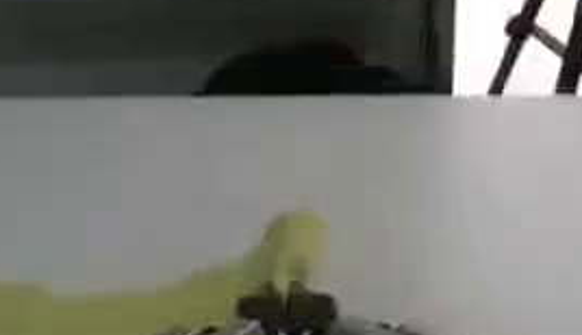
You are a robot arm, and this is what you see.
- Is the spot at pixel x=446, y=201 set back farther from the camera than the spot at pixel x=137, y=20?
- Nope
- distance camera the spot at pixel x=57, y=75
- Around 133 cm.
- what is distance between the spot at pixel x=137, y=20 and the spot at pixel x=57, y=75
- That's roughly 20 cm.
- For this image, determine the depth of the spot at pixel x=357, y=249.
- The spot at pixel x=357, y=249 sits about 27 cm away.
